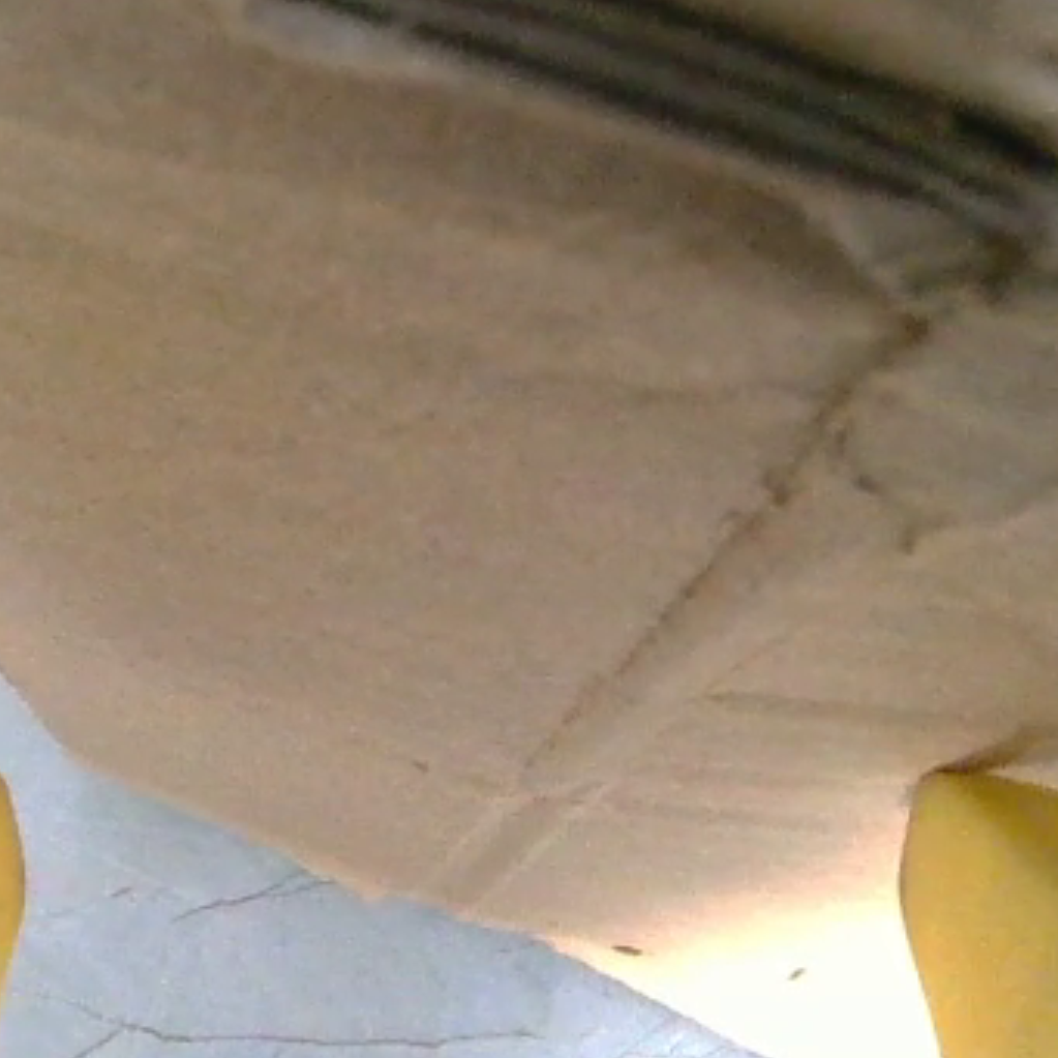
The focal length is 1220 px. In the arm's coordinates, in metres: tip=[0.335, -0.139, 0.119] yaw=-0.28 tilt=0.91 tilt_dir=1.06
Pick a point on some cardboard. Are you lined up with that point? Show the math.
Cardboard: pixel (529, 460)
Where the gripper would land, going straight down: (309, 875)
Offset right in the image ≈ -0.007 m (as if seen from straight overhead; perspective puts the point's pixel right of the landing spot)
Offset up in the image ≈ 0.017 m
Image right, in the arm's axes = (cos(yaw), sin(yaw)) = (cos(-0.28), sin(-0.28)) = (0.961, -0.276)
Image up, in the arm's axes = (-sin(yaw), cos(yaw)) = (0.276, 0.961)
Move = offset right × image right + offset up × image up = -0.007 × (0.961, -0.276) + 0.017 × (0.276, 0.961) = (-0.002, 0.018) m
New position = tip + move = (0.335, -0.139) + (-0.002, 0.018) = (0.333, -0.121) m
Distance to move = √((-0.002)² + 0.018²) = 0.018 m
Lined up (within 0.02 m)? 0.018 < 0.02, so yes
